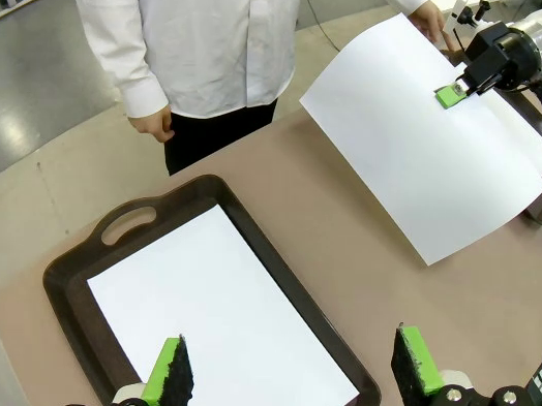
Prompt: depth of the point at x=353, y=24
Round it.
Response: Close to 221 cm.

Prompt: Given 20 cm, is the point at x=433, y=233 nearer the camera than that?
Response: no

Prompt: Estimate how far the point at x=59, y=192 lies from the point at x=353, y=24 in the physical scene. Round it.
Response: Estimated: 198 cm.

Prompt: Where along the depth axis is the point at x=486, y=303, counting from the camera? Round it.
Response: Roughly 50 cm.

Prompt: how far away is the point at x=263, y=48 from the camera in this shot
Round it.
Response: The camera is 64 cm from the point at x=263, y=48.

